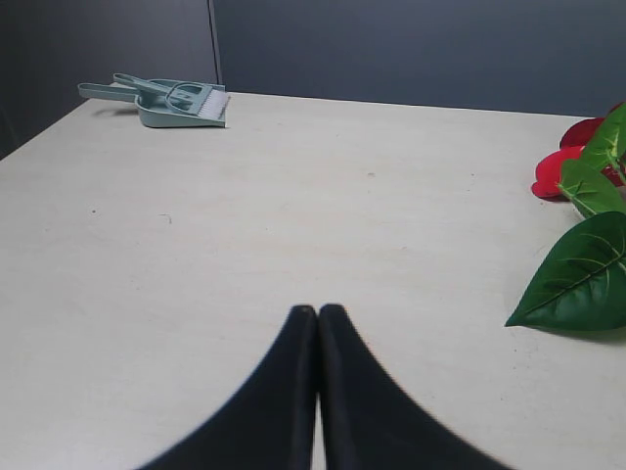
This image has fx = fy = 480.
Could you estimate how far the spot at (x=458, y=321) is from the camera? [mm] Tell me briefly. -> 338 millimeters, roughly.
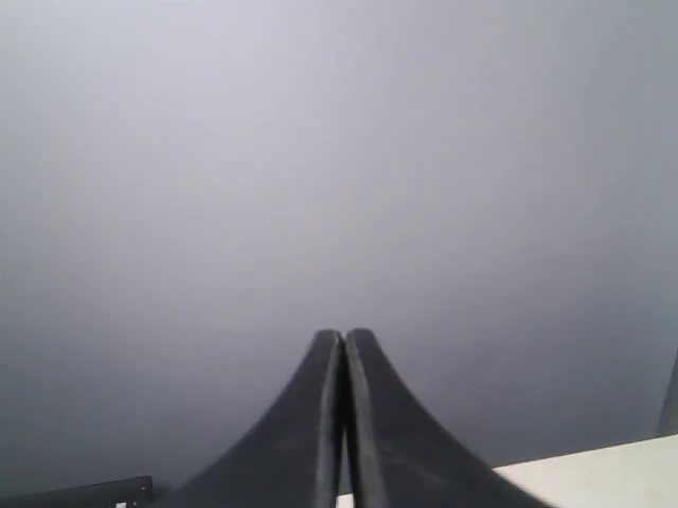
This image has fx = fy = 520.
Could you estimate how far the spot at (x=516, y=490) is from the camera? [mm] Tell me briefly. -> 61 millimeters, roughly.
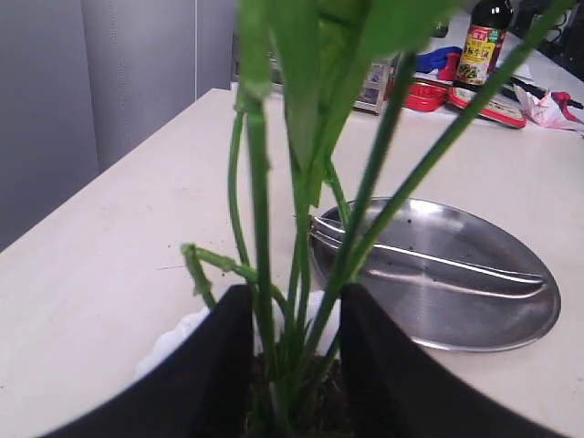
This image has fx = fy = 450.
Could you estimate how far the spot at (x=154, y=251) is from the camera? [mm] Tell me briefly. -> 380 millimeters, roughly.
